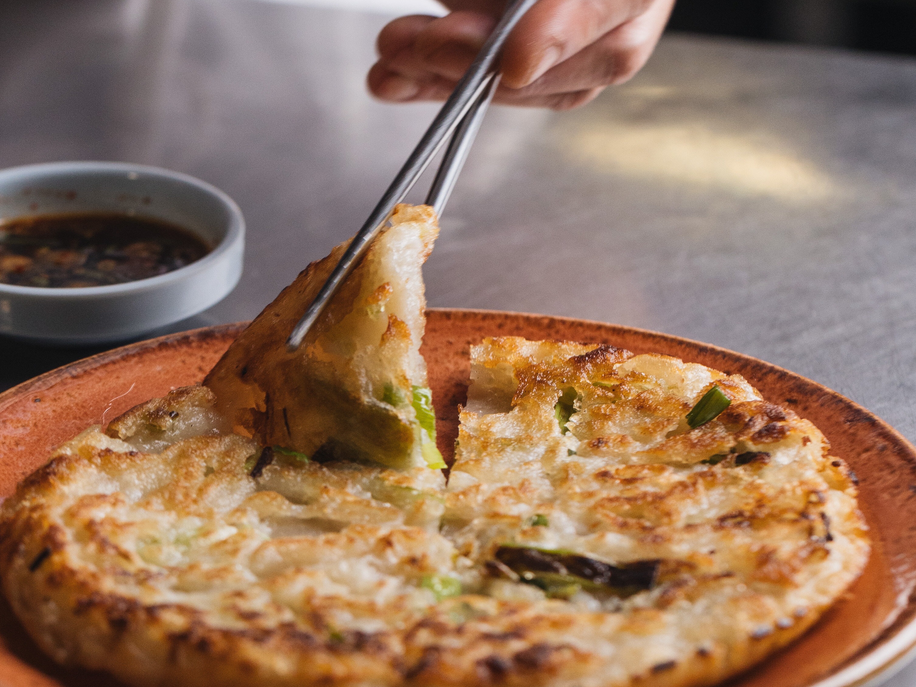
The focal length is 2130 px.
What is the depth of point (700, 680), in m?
0.394
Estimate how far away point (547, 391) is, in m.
0.481
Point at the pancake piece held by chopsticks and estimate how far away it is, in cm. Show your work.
Pixel: (342, 361)
Opposite edges: (281, 450), (434, 219)
Apparent span = sqrt((434 - 281)^2 + (450 - 219)^2) = 277 px
Physical span ≈ 6.1 cm
Depth = focal length * physical span / apparent span = 2130 * 6.1 / 277 = 46.9 cm
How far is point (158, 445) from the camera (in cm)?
46.8
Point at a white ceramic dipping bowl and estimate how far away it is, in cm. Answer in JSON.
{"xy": [76, 198], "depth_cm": 59.5}
